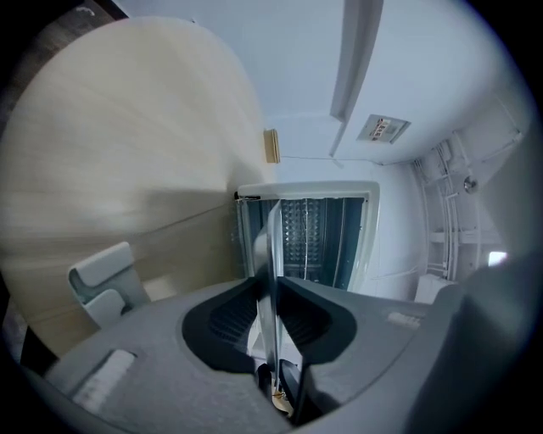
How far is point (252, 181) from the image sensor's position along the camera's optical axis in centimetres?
37.0

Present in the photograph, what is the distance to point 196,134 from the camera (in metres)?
0.148

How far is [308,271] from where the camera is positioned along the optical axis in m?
0.465

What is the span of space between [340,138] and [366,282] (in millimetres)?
1992

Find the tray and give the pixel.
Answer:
(273, 247)

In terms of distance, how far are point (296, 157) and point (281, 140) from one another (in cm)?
39.4

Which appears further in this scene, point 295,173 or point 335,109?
point 295,173

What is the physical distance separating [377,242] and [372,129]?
4.944 feet

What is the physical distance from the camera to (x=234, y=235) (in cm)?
24.0

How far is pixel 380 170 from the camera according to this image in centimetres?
159.8

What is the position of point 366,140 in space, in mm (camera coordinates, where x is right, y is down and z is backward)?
(1216, -925, -1223)

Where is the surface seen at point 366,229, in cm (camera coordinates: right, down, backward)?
(17.0, 2.5, -19.0)

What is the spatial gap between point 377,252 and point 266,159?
6.537ft

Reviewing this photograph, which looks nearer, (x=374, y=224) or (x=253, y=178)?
(x=374, y=224)

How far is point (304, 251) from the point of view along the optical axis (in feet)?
1.537

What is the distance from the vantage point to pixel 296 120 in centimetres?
119.2

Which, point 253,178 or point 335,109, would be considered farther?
point 335,109

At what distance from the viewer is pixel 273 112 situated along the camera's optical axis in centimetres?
112.8
